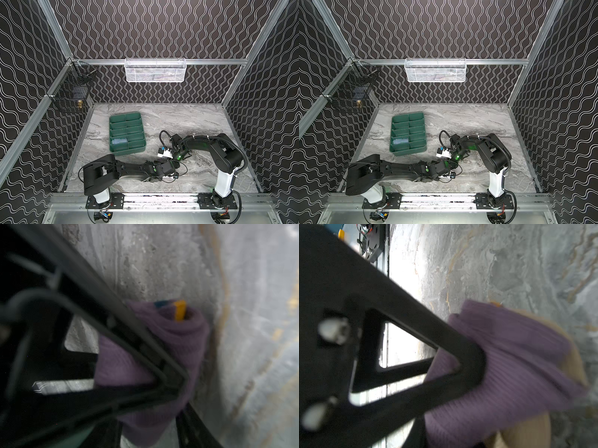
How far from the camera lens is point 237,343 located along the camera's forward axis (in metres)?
0.063

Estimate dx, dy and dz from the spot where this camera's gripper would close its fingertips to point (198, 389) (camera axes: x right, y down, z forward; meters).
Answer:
(0.034, -0.012, -0.010)

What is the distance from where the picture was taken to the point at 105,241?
0.275 feet

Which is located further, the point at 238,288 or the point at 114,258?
the point at 114,258

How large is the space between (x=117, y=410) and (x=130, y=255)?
81mm

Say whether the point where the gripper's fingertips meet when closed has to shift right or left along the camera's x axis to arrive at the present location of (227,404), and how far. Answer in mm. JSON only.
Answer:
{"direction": "right", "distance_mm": 49}

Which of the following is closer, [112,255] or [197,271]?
[197,271]

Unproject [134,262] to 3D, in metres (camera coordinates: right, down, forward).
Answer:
(-0.009, -0.044, 0.077)

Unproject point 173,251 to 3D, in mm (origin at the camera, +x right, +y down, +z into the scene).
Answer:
(13, -41, 63)

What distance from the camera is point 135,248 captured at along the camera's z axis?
7.4 centimetres

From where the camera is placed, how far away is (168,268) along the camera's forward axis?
0.068 m

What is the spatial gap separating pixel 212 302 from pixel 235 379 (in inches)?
1.67

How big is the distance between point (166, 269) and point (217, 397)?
0.079 m

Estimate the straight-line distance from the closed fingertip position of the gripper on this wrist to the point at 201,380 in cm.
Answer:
4.2

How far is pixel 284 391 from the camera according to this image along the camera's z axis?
6.0cm

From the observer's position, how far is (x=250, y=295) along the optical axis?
54mm

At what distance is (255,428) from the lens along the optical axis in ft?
0.246

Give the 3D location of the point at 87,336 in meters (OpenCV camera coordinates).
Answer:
(-0.071, 0.000, 0.143)

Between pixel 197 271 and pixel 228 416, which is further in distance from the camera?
pixel 228 416

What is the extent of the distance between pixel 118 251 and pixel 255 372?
0.103 m

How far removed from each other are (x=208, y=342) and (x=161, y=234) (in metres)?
0.060

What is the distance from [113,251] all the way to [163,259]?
3.9 centimetres

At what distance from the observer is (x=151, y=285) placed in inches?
3.05

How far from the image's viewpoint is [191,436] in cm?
6.4
